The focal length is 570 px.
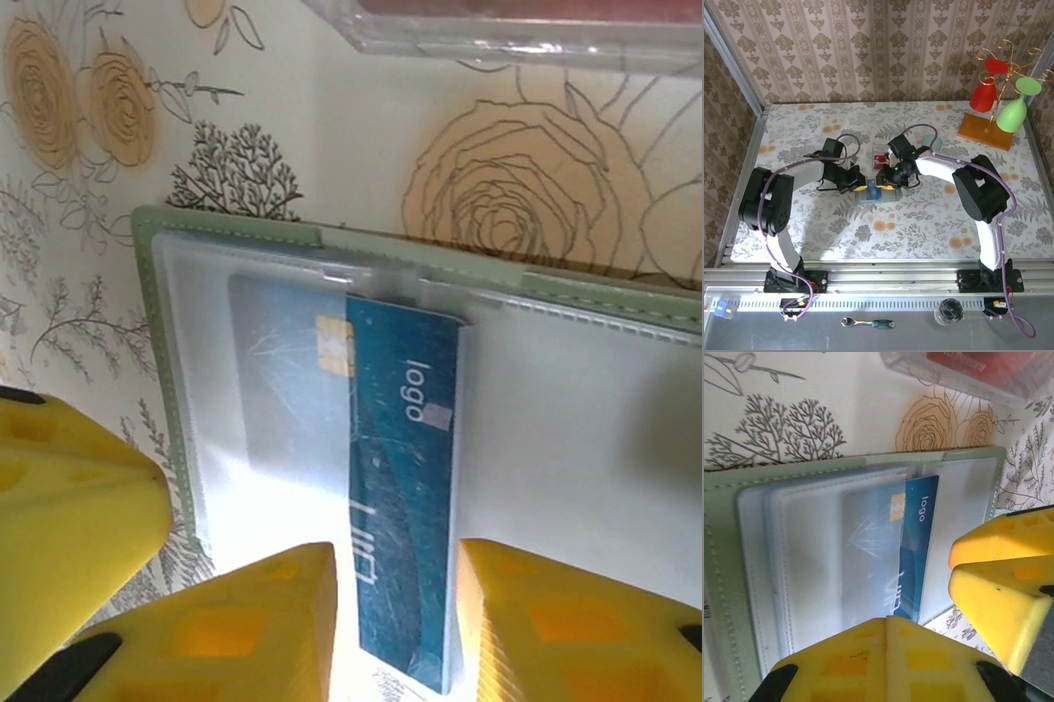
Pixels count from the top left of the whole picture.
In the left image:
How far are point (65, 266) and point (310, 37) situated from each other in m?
0.129

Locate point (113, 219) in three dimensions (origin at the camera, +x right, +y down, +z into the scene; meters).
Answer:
(-0.066, -0.036, 0.162)

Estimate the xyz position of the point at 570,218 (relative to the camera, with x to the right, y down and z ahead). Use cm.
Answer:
(3.2, -1.9, 8.0)

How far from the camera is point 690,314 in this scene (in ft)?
0.240

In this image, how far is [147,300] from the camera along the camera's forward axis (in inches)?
6.48

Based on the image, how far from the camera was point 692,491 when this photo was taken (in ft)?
0.258

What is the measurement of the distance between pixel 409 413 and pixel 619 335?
0.133 feet

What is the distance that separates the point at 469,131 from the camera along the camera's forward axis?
86mm

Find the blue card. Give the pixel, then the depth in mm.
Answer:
(405, 467), 110 mm

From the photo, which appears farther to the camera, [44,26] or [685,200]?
[44,26]

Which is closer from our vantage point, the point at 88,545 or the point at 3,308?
the point at 88,545

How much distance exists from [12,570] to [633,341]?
10.0 cm

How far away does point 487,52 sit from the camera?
0.263 feet

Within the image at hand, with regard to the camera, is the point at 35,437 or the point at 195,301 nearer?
the point at 35,437

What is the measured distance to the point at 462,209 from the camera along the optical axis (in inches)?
3.59

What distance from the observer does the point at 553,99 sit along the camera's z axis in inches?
3.01

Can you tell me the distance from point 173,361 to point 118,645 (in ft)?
0.356

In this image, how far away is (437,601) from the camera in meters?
0.116
